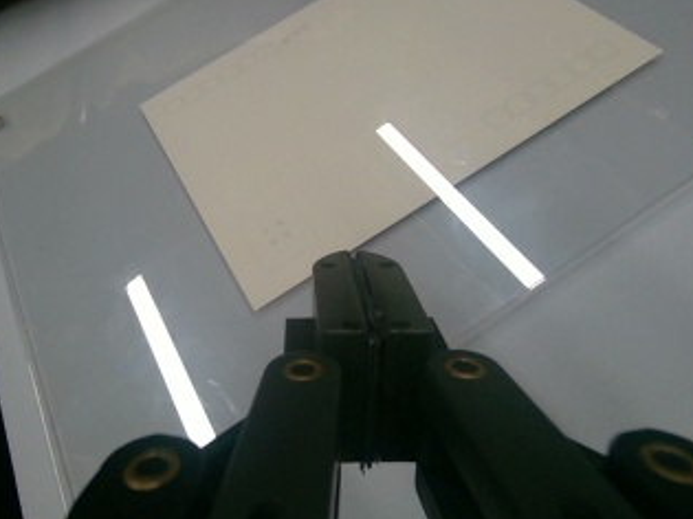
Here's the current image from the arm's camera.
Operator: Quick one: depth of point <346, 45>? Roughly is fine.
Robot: 23 centimetres
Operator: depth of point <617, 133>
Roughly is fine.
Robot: 18 centimetres
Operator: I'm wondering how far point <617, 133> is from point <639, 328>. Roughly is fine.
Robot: 8 centimetres
